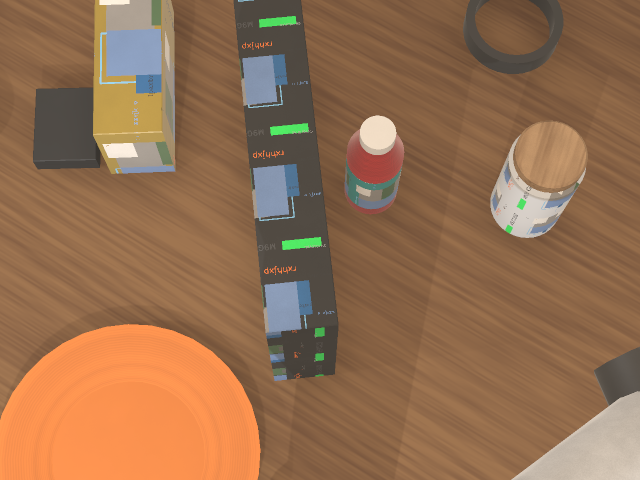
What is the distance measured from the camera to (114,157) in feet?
3.531

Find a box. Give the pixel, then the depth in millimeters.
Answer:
(64, 129), 1106 millimeters

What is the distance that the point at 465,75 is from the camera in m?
1.147

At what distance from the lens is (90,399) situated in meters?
1.050

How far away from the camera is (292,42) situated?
0.940 metres

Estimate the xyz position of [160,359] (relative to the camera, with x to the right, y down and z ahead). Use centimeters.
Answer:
(-14.1, 10.6, 105.4)

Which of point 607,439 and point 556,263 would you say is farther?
point 556,263

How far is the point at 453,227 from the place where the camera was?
3.616ft

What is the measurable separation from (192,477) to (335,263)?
23.1cm

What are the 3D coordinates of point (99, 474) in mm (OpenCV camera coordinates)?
(-191, 203, 1031)

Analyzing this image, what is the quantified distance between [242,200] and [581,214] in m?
0.316

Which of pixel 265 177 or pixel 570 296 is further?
pixel 570 296

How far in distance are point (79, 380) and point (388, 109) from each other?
38.3cm

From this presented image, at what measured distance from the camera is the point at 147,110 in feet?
3.379

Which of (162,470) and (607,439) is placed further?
(162,470)

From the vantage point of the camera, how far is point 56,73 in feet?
3.762

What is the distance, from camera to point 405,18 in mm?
1165

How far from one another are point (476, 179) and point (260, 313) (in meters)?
0.239
